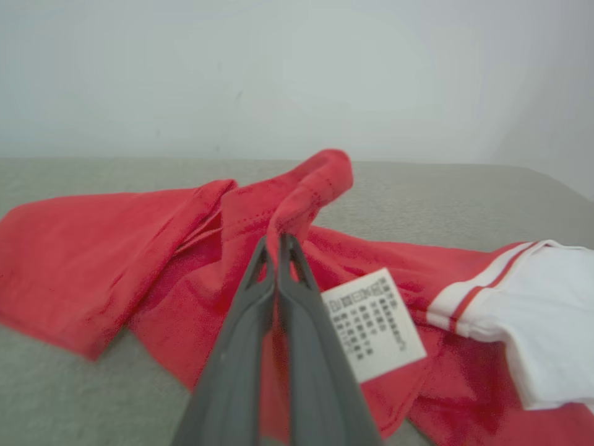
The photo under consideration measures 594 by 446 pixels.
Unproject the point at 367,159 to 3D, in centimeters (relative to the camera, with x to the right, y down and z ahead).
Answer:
(13.9, -12.6, 61.7)

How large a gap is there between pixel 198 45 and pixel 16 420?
1.441ft

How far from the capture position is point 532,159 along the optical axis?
0.77 m

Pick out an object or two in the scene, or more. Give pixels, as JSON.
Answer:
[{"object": "red garment", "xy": [62, 260]}]

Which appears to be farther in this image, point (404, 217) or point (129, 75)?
point (129, 75)

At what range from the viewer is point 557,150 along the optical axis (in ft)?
2.52

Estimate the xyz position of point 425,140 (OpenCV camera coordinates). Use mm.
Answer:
(257, -165, 632)

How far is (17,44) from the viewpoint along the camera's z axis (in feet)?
1.08

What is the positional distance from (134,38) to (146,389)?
1.399 feet

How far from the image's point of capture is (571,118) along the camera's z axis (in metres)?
0.71

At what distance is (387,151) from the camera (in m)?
0.62

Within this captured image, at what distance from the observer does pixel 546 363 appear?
0.381 ft

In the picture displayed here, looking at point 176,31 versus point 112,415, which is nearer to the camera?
point 112,415

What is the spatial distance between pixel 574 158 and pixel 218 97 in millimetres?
906

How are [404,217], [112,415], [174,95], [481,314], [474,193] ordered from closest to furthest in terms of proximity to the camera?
1. [112,415]
2. [481,314]
3. [404,217]
4. [474,193]
5. [174,95]

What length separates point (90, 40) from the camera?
354 mm

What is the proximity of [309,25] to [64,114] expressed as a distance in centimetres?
36.5

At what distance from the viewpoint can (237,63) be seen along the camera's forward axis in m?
0.43
